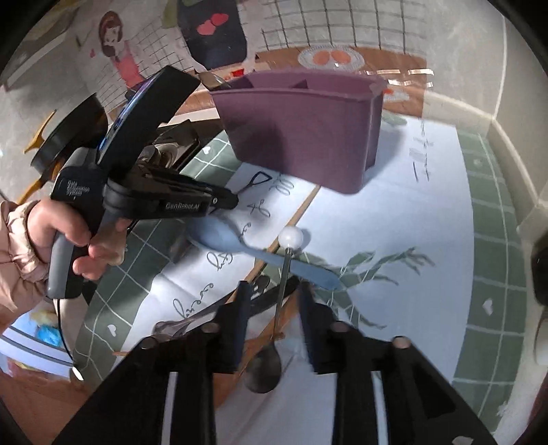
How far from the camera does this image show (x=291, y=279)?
17.4cm

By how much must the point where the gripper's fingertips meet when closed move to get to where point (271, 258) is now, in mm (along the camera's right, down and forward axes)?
(-3, -13, 61)

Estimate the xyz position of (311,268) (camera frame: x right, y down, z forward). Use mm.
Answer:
(32, 30, 174)

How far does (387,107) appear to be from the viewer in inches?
10.89

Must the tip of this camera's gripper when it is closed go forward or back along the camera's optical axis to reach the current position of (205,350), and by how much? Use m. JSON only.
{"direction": "back", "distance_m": 0.066}

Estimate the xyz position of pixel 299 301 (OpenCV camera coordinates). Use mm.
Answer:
(13, 35, 102)

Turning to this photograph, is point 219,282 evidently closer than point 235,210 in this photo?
Yes

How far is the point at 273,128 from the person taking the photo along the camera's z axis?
19.4 cm

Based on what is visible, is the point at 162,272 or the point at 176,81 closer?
the point at 176,81

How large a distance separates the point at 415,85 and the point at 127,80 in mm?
816

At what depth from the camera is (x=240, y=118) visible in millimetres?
210

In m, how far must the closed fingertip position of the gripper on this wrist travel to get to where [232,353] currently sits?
0.06

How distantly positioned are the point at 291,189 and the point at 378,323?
16.4 cm

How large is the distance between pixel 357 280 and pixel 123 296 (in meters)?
0.25

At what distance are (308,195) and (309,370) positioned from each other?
0.551ft

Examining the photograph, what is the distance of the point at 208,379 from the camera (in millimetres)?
52

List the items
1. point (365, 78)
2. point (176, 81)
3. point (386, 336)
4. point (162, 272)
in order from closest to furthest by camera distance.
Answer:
point (176, 81), point (386, 336), point (365, 78), point (162, 272)

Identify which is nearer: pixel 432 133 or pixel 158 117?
pixel 158 117

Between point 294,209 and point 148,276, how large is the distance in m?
0.18

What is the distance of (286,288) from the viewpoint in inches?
6.71

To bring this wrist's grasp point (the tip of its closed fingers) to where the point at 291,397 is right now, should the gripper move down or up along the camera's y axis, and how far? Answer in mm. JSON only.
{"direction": "down", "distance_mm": 85}

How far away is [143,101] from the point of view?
91 millimetres

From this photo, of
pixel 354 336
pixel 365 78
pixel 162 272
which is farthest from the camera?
pixel 162 272

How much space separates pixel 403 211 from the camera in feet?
0.60

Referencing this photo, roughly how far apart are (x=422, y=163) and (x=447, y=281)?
0.507 feet

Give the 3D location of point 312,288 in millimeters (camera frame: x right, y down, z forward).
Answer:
(32, 46, 168)

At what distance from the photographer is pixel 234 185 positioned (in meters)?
0.26
